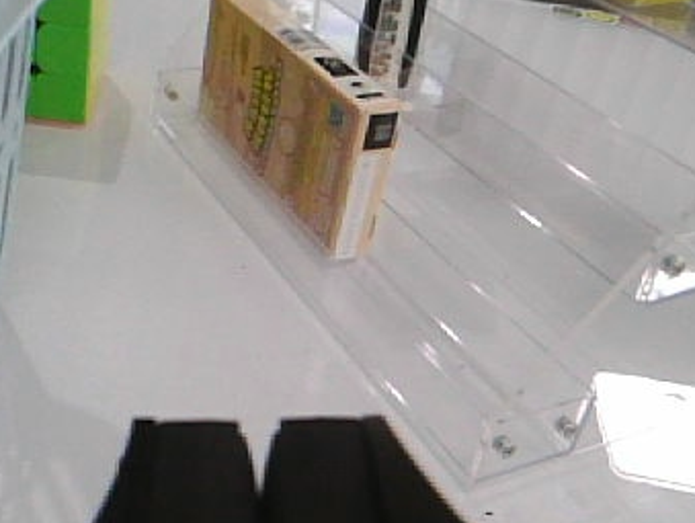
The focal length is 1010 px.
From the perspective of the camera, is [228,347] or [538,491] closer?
[538,491]

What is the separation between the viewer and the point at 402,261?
0.509 metres

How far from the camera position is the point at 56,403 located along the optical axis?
38.0 cm

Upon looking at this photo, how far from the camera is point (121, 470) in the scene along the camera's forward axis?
10.3 centimetres

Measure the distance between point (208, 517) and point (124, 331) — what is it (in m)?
0.339

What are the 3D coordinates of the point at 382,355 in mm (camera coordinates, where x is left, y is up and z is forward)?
(-15, -41, 444)

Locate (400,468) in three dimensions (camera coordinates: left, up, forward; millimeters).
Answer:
(-5, -21, 104)

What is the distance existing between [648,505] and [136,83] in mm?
391

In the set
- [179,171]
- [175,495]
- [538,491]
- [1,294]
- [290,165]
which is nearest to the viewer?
[175,495]

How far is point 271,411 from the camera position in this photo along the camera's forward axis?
0.402 meters

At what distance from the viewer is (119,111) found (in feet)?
1.934

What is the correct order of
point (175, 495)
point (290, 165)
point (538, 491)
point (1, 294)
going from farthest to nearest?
1. point (290, 165)
2. point (1, 294)
3. point (538, 491)
4. point (175, 495)

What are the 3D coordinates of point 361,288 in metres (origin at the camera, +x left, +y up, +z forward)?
(-0.007, -0.013, 0.483)

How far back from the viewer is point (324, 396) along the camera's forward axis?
0.415m

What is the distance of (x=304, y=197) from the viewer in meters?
0.496

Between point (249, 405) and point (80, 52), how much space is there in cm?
23.9

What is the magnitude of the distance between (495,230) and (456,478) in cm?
19.3

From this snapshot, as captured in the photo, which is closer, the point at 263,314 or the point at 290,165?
the point at 263,314

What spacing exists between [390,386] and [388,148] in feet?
0.359

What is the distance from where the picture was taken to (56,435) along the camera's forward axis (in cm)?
36.6

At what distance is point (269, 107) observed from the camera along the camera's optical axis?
1.674 ft

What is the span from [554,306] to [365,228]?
9.9 cm

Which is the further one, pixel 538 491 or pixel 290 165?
pixel 290 165
